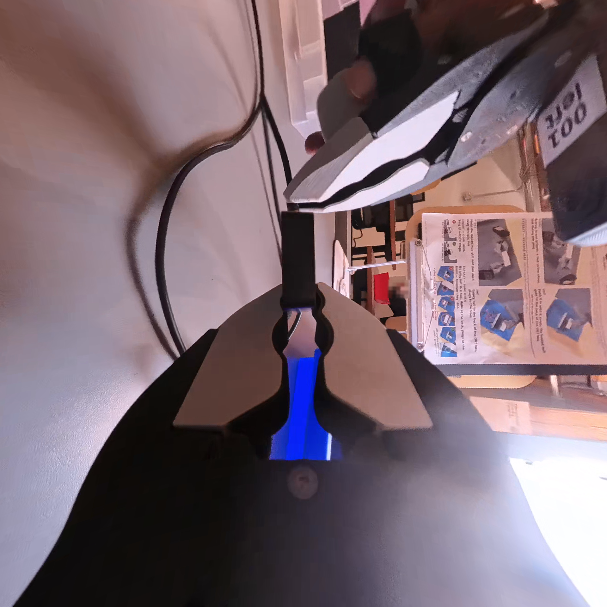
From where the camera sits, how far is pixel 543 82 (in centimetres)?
12.5

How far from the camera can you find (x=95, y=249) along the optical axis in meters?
0.11

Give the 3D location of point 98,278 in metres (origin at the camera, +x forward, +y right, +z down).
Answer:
(0.108, -0.087, -0.010)

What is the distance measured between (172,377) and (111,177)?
3.90 inches

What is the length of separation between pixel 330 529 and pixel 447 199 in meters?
5.47

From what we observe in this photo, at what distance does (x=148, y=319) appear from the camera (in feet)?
0.42

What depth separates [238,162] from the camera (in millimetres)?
207

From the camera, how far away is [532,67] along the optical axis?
112 millimetres

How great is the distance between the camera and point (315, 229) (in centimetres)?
40.7

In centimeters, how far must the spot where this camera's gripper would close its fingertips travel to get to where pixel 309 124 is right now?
28.0

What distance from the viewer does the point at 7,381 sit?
82 mm

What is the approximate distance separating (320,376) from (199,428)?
1.39 inches

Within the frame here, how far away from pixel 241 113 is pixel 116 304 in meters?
0.19

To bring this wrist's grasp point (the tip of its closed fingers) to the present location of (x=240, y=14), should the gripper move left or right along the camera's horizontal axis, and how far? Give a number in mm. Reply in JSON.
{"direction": "left", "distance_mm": 53}

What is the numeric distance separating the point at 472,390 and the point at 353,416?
357.7 centimetres

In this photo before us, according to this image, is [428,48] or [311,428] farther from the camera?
[311,428]

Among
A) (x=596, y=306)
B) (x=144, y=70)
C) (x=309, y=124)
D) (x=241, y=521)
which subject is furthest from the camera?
(x=596, y=306)

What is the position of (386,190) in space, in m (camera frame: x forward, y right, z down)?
(0.169, 0.055, -0.075)

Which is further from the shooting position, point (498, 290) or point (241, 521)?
point (498, 290)

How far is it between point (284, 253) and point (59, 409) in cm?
10.1

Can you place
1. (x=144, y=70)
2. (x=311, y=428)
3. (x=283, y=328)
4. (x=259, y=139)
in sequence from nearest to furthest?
(x=283, y=328)
(x=144, y=70)
(x=259, y=139)
(x=311, y=428)

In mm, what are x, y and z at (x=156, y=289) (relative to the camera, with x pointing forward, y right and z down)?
(134, -77, -7)

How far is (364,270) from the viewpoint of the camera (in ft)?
6.08

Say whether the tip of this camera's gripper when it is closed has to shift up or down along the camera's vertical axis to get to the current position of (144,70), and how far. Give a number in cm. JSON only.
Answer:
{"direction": "up", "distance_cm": 11.1}

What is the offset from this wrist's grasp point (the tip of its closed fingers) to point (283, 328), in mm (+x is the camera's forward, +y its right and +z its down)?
(-44, -7, 18)

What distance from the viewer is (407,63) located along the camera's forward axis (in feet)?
0.37
